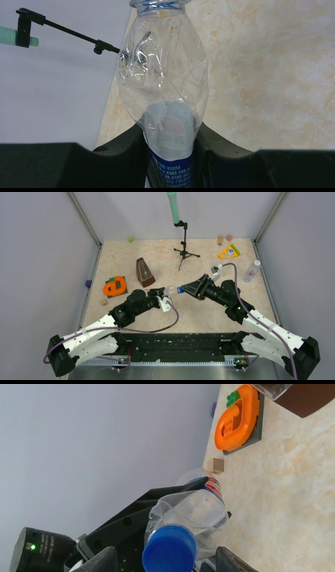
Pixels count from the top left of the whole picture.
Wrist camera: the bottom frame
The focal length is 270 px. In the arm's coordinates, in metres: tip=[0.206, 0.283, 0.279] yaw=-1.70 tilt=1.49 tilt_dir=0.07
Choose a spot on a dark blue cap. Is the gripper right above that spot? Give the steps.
Dark blue cap: at (169, 555)
Spot straight below the gripper: (166, 549)
Gap right in the picture: about -0.002 m
Gap up in the picture: about -0.003 m
Picture right, in the arm's axes = (cos(yaw), sin(yaw)) = (cos(-1.70), sin(-1.70)) = (-0.129, -0.992)
Picture up, in the arm's axes = (-sin(yaw), cos(yaw)) = (0.992, -0.129)
Move = gap right * picture right + gap up * picture up = -0.002 * (-0.129, -0.992) + (-0.003) * (0.992, -0.129) = (-0.003, 0.002) m
New position = tip + move = (0.206, 0.283) + (-0.003, 0.002) = (0.203, 0.285) m
Length of the move = sqrt((-0.003)^2 + 0.002^2) = 0.004 m
Lined up (within 0.02 m)? 0.004 < 0.02, so yes
